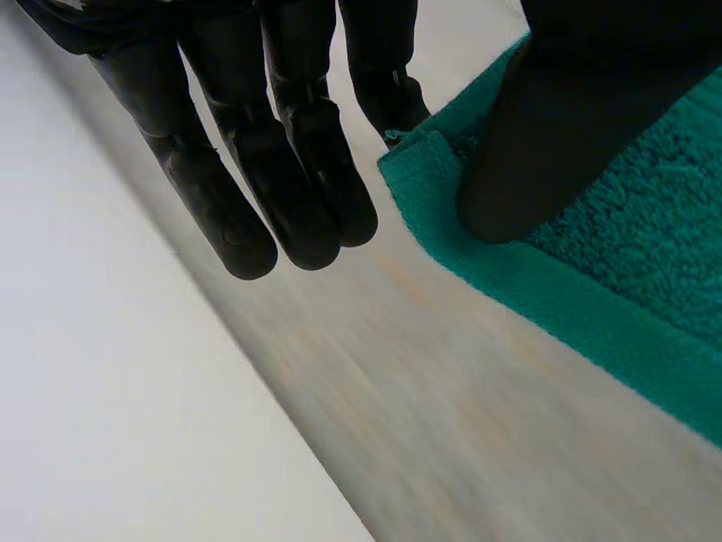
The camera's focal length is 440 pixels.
**Estimate the distance that separates the surface at (x=167, y=412) and the surface at (x=439, y=57). Roughly is fine.**
around 59 cm

**How much distance separates the camera from the surface at (x=32, y=465)? Roughly is fine.**
around 52 cm

**What distance separates the surface at (x=571, y=469) from the surface at (x=64, y=166)? Roughly is fine.**
around 85 cm

**The surface at (x=572, y=407) to the surface at (x=32, y=465), how far? Roughly is fine.**
around 62 cm

**Is the surface at (x=64, y=166) farther from the camera than the surface at (x=167, y=412)? Write 1 for yes and 0 for no.**
1

**Checking: how far is the surface at (x=572, y=407) from my camera right now? Roughly is fine.**
around 44 cm

